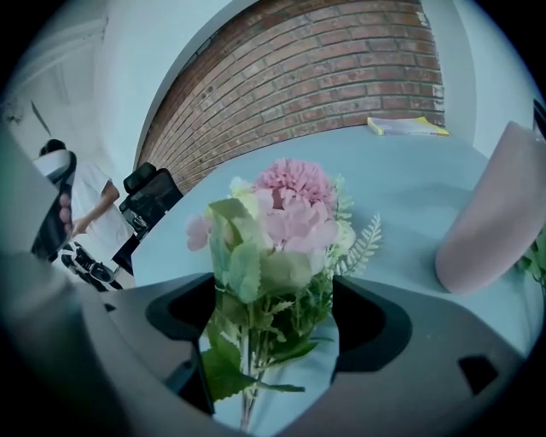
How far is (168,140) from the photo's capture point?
0.920m

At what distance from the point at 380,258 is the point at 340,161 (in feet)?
0.758

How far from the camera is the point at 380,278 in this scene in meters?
0.094

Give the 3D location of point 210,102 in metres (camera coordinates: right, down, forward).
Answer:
(-0.360, -0.651, 0.571)

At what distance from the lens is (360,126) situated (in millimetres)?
407

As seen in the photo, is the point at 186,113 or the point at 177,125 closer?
the point at 186,113

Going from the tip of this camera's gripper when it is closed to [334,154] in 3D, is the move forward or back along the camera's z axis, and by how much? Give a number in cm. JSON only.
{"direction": "forward", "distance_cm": 19.0}

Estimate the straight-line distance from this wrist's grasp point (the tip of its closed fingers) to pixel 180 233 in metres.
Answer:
0.325

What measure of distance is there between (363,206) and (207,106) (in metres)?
0.924

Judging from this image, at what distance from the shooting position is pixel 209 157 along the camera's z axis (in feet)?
2.952

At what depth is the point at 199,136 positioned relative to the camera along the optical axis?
778 mm

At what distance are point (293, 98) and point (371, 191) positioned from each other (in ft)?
1.803

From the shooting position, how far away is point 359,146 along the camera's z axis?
285mm

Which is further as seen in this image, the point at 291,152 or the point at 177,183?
the point at 177,183

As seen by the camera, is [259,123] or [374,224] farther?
[259,123]

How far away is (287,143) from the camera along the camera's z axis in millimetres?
547

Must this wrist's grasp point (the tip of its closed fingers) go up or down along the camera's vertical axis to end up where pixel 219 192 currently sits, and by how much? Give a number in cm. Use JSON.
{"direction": "up", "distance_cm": 12.5}

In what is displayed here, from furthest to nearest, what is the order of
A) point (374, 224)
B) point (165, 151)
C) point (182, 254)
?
point (165, 151) → point (182, 254) → point (374, 224)

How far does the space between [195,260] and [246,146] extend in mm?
712

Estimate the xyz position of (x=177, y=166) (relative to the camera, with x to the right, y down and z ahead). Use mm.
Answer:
(-1001, -511, 1149)

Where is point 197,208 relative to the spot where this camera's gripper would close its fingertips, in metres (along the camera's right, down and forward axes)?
(-0.238, -0.071, 0.284)

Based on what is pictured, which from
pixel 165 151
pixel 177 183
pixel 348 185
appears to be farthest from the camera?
pixel 177 183

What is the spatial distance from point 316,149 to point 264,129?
384 mm

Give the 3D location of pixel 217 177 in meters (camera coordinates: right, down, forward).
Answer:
(-0.261, -0.179, 0.585)

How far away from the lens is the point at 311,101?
0.432 m

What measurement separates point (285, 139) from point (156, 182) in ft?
4.026

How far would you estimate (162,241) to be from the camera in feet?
1.106
